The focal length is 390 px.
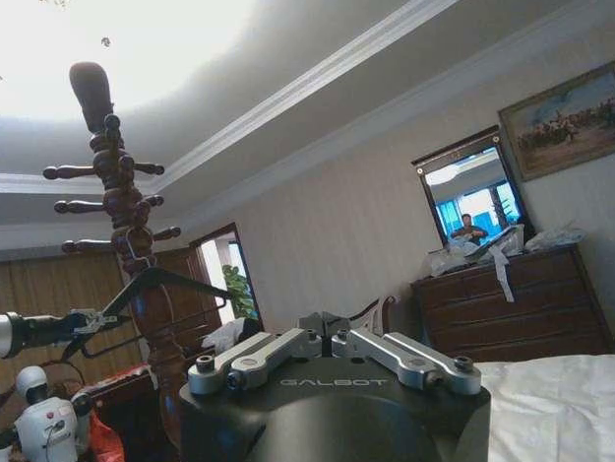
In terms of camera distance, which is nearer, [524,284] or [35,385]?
[35,385]

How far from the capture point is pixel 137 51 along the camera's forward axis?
2.117 meters

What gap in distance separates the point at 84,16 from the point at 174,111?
110.7 cm

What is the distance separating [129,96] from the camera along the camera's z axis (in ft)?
8.195

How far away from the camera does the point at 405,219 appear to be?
366.0 centimetres

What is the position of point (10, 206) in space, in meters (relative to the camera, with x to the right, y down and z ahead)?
(-2.587, -0.215, 3.283)

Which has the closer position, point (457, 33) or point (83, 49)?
point (83, 49)

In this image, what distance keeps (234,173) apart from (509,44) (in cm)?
282.5

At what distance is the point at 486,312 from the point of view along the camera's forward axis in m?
2.851

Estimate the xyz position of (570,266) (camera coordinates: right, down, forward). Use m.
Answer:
(1.733, 0.234, 2.543)

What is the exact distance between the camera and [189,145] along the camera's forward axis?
138.14 inches

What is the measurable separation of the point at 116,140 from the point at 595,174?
3.234 meters

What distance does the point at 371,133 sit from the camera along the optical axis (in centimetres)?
379.8

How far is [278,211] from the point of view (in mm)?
4500

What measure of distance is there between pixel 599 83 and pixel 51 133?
3898 mm

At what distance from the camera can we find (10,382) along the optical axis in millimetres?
3724

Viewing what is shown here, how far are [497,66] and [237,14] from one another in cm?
219.8

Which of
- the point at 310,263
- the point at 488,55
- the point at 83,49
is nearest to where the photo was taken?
the point at 83,49

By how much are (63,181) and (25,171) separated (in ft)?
1.108

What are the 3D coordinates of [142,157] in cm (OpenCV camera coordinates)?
(-148.9, -66.4, 344.1)

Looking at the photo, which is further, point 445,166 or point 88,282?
point 88,282

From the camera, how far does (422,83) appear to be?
341.3 centimetres

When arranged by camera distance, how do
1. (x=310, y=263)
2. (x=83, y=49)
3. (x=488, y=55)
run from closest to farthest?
(x=83, y=49) → (x=488, y=55) → (x=310, y=263)
